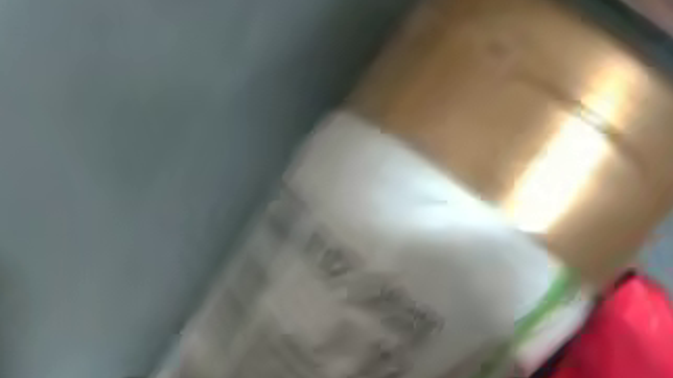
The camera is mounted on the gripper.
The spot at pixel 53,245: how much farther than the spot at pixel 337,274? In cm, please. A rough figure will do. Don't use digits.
Six centimetres
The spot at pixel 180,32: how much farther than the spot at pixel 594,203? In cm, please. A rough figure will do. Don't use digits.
Five centimetres
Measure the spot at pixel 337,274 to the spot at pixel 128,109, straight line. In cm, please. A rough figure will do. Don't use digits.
Seven centimetres
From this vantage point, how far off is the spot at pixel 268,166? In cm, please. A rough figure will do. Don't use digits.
Fourteen centimetres
